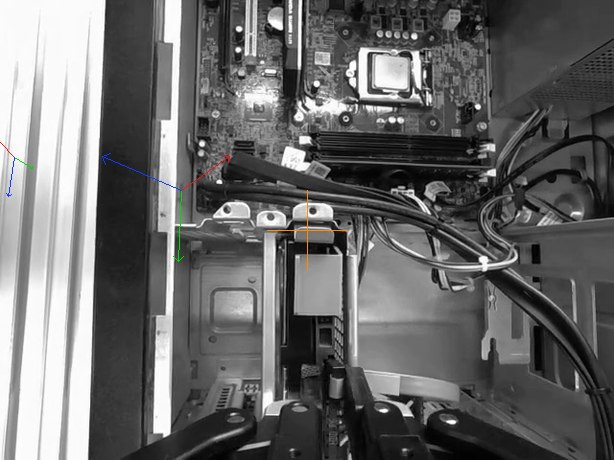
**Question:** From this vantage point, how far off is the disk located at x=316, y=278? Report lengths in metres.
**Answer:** Approximately 0.162 metres.

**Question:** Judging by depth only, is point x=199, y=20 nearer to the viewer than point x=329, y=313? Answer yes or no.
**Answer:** No.

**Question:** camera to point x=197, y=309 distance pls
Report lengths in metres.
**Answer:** Approximately 0.303 metres.

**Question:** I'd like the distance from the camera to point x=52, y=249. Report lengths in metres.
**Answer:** Approximately 0.301 metres.

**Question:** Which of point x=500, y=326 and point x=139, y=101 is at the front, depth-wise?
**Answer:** Point x=139, y=101.

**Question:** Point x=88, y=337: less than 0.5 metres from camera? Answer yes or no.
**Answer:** Yes.

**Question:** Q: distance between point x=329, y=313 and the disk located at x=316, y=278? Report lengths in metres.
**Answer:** Approximately 0.016 metres.

